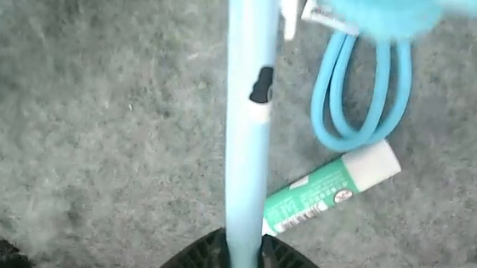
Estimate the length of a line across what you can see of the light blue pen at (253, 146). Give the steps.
Actual size ≈ 1.1 cm
Edge pixels: (226, 146), (268, 146)
Size in the image = 268 - 226 = 42 px
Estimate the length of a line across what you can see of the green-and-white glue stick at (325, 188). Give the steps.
Actual size ≈ 1.8 cm
Edge pixels: (316, 170), (334, 204)
Size in the image = √((334 - 316)² + (204 - 170)²) = 38 px
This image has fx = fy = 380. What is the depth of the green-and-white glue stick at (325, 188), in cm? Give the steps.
Distance from the camera = focal length × actual size / size in the image = 380 × 1.8 / 38 = 18.0 cm
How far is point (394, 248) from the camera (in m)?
0.217
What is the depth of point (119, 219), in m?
0.213
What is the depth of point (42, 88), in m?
0.179
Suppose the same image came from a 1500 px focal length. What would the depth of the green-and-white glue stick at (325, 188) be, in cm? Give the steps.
Distance from the camera = focal length × actual size / size in the image = 1500 × 1.8 / 38 = 71.1 cm
